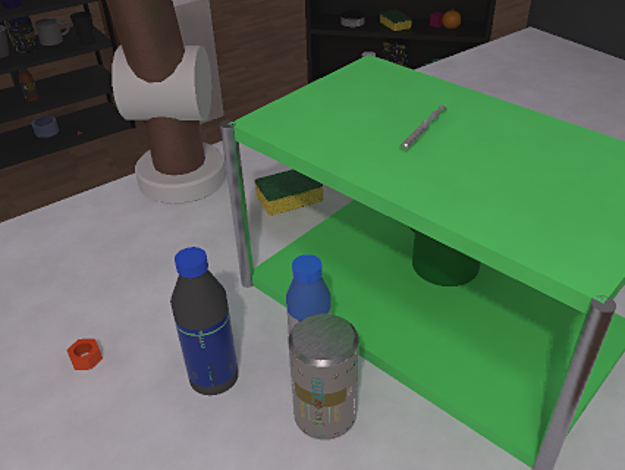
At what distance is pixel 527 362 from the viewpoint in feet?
2.271

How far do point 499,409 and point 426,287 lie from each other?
0.627ft

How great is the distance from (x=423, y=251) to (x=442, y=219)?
23.7 centimetres

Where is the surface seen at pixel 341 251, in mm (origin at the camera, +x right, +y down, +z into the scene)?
(39, 23, 849)

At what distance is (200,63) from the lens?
89.8cm

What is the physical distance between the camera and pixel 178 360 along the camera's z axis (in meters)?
0.733

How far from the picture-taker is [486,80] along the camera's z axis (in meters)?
1.284

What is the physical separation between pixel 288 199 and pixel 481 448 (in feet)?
1.496

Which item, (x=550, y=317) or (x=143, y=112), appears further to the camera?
(x=143, y=112)

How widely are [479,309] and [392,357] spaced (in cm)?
13.3

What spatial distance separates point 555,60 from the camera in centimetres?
134.8

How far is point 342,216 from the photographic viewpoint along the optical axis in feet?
2.984

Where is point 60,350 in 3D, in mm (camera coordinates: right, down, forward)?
(-293, 135, 751)

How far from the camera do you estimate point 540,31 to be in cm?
147.7

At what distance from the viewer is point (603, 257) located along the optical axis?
50.1 cm
